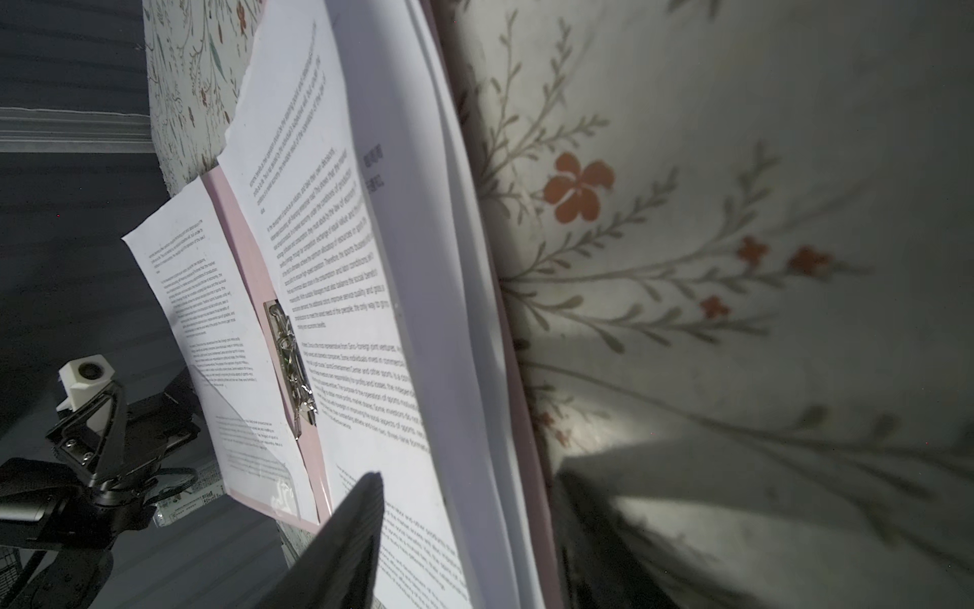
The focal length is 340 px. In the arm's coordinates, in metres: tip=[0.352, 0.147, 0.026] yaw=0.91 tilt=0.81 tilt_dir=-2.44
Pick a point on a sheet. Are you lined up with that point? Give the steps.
Sheet: at (177, 244)
Going straight down, the gripper lands at: (502, 460)
Error right in the image ≈ -0.372 m
Error up in the image ≈ 0.020 m
Image right, in the arm's axes = (cos(yaw), sin(yaw)) = (cos(0.91), sin(0.91)) = (0.614, 0.790)
Image up, in the arm's axes = (-sin(yaw), cos(yaw)) = (-0.790, 0.614)
Move = error right * image right + error up * image up = -0.372 * (0.614, 0.790) + 0.020 * (-0.790, 0.614) = (-0.244, -0.282) m
Target = tip + move = (0.352, 0.147) + (-0.244, -0.282) = (0.108, -0.135) m
Distance to move = sqrt((-0.244)^2 + (-0.282)^2) = 0.373 m
Lined up (within 0.02 m)? 0.373 >= 0.02, so no
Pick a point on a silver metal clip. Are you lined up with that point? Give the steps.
Silver metal clip: at (289, 356)
Going straight down, the gripper lands at: (502, 460)
Error right in the image ≈ -0.184 m
Error up in the image ≈ -0.033 m, after correcting for the viewing angle (in raw pixels, the point is above the landing spot)
Image right, in the arm's axes = (cos(yaw), sin(yaw)) = (cos(0.91), sin(0.91)) = (0.614, 0.790)
Image up, in the arm's axes = (-sin(yaw), cos(yaw)) = (-0.790, 0.614)
Move = error right * image right + error up * image up = -0.184 * (0.614, 0.790) + (-0.033) * (-0.790, 0.614) = (-0.087, -0.166) m
Target = tip + move = (0.352, 0.147) + (-0.087, -0.166) = (0.265, -0.019) m
Distance to move = sqrt((-0.087)^2 + (-0.166)^2) = 0.187 m
Lined up (within 0.02 m)? 0.187 >= 0.02, so no
